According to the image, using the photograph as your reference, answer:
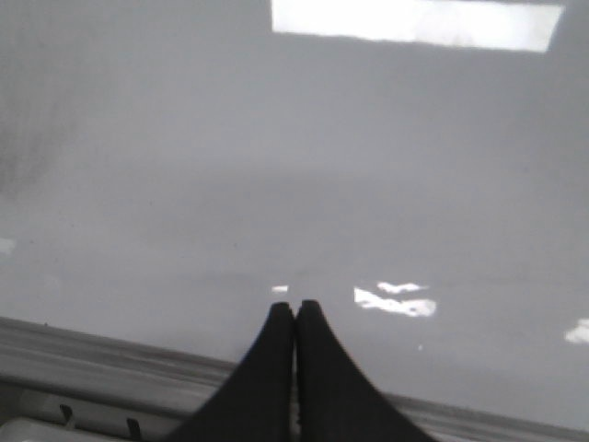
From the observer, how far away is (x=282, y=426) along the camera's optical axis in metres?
0.065

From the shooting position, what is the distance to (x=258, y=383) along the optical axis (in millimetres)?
77

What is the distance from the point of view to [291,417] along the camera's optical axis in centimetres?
8.8

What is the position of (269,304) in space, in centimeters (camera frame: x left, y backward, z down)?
(1.3, -20.7, 4.3)

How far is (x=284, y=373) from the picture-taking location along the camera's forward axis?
82mm

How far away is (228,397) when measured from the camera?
7.3 centimetres

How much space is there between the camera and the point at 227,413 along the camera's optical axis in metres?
0.068

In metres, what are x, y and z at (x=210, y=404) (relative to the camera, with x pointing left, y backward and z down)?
(0.014, -0.071, 0.030)

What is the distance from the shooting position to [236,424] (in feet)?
0.214

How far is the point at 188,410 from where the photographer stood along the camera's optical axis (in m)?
0.209

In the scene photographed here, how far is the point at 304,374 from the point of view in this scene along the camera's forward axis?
8.4cm

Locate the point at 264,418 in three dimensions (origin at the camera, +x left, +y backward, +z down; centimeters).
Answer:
(0.5, -6.7, 3.0)
